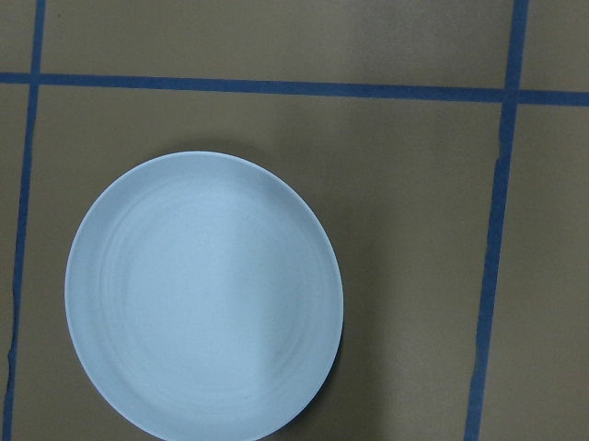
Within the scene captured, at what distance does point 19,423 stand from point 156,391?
6.00 inches

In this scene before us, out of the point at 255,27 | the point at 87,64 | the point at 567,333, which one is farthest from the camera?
the point at 87,64

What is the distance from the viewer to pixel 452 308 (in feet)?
1.034

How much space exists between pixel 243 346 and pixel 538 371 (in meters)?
0.220

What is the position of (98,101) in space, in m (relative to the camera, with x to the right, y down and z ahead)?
(-0.172, -0.102, 0.370)

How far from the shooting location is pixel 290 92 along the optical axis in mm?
336

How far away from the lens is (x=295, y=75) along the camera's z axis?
33.5 cm

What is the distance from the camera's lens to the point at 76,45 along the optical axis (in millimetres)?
373

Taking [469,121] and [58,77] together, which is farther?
[58,77]

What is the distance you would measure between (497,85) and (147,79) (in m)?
0.277

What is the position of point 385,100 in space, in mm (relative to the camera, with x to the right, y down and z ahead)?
(68, -90, 322)

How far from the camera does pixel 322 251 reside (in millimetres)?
310

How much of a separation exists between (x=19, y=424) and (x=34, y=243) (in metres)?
0.169

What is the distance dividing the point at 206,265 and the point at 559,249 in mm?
264

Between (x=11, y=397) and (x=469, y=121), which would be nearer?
(x=469, y=121)

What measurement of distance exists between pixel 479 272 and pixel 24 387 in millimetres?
408

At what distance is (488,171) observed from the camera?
1.013ft

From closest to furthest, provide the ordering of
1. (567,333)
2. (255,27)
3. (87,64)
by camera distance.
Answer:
(567,333) → (255,27) → (87,64)

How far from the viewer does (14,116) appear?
38.7 centimetres

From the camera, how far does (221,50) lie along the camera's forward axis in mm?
347

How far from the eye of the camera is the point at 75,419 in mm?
378

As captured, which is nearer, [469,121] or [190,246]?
[469,121]

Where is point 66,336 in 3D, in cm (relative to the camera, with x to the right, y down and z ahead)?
(-20.4, 10.5, 37.8)
